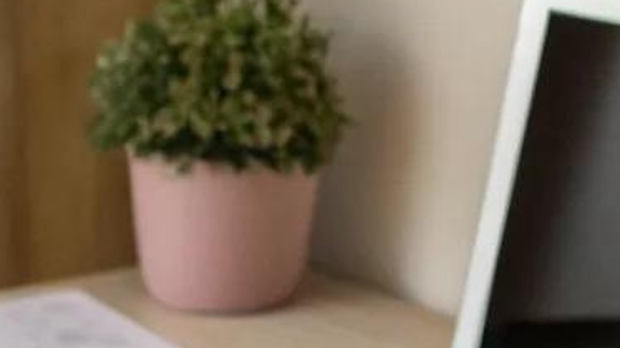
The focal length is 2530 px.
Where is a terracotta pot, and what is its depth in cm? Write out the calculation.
Position in the image: (221, 236)
Opposite edges: (133, 222), (309, 246)
Size in pixels = √((309 − 133)² + (246 − 222)²) = 178 px
Actual size ≈ 10.2 cm
Distance = focal length × actual size ÷ size in pixels = 2530 × 10.2 ÷ 178 = 145.0 cm
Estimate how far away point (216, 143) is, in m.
1.426
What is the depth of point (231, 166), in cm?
142.6
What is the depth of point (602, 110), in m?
1.266
